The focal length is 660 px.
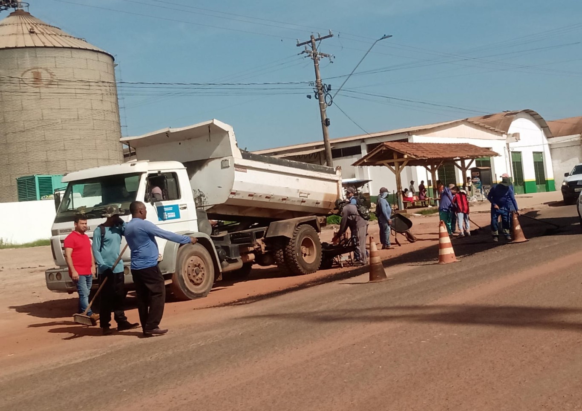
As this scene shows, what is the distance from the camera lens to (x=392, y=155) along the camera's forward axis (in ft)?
113

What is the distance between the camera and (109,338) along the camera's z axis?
8914 mm

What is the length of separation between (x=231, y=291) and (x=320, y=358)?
23.0ft

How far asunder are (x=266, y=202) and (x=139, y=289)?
541cm

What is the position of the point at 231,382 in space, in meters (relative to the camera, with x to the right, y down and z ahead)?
(-0.51, 1.52, 5.70)

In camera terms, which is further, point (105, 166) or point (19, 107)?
point (19, 107)

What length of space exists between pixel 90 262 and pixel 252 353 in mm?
4744

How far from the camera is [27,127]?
41.1 meters

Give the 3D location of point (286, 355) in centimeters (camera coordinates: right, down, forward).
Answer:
(-4, 146, 646)

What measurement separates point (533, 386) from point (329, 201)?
1058 centimetres

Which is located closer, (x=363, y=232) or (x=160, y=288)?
(x=160, y=288)

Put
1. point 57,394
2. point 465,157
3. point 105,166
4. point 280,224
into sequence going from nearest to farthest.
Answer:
point 57,394
point 105,166
point 280,224
point 465,157

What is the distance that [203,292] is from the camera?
471 inches

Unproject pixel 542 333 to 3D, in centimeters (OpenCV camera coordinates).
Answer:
(241, 123, 639)

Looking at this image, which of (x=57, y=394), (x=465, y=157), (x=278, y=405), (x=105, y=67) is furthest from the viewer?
(x=105, y=67)

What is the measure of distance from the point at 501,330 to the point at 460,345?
713mm

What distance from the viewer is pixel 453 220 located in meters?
19.5

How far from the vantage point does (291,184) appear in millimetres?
13977

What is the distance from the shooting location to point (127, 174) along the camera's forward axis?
1128 centimetres

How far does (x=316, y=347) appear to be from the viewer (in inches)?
263

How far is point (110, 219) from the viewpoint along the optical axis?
31.2ft

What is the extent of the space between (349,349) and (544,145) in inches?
2137

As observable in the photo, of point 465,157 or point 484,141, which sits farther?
point 484,141
